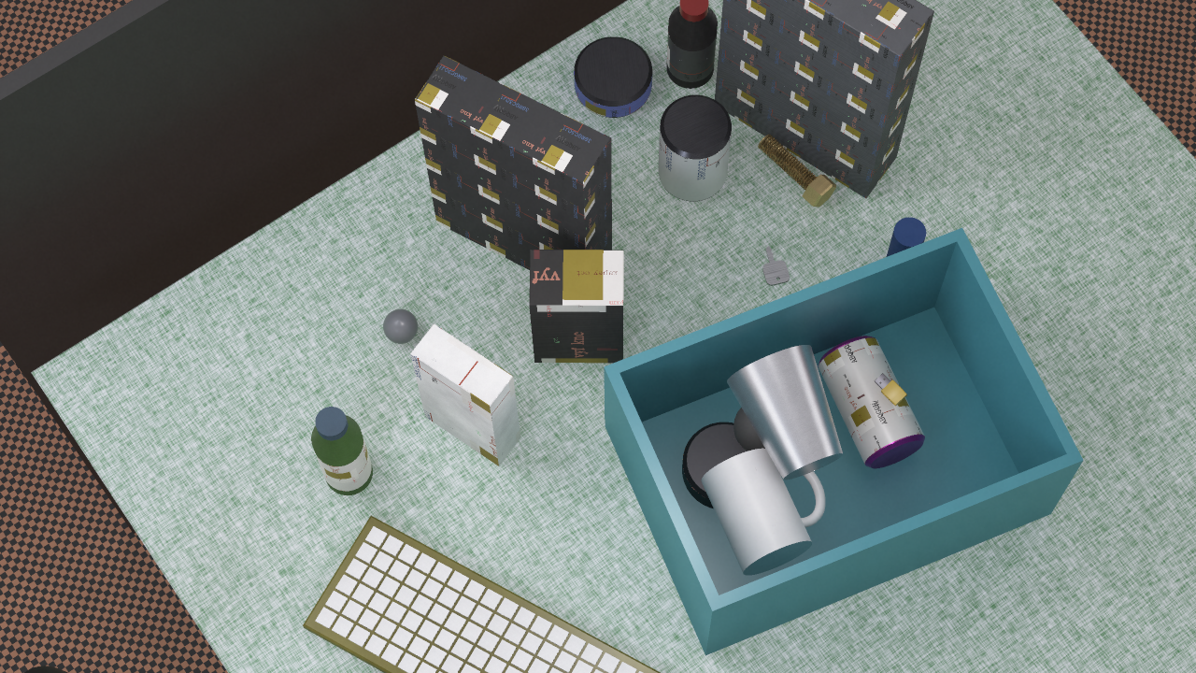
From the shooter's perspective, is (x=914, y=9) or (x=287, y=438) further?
(x=287, y=438)

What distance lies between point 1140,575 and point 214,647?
3.033 feet

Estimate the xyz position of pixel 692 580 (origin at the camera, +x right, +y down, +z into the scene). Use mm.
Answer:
(89, 229, 2104)

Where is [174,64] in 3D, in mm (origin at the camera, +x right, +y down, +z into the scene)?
(-422, -271, 2232)

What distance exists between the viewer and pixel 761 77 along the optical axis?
2.32m

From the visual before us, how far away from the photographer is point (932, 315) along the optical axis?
7.685 feet

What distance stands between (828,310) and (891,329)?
140mm

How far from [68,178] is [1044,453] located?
3.332ft

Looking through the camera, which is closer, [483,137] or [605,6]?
[483,137]

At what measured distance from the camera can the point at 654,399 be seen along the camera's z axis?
2254 millimetres

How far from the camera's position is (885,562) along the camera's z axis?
7.083 feet

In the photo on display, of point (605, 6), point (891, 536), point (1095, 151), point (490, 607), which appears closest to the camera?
point (891, 536)

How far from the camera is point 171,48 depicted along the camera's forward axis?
7.236 feet

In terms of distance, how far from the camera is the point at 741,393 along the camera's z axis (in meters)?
2.16

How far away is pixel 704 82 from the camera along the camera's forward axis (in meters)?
2.45

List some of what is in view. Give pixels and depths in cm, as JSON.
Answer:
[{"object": "box", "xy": [512, 167], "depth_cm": 215.0}]

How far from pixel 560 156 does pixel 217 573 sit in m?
0.55

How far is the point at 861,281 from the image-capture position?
218.5 centimetres
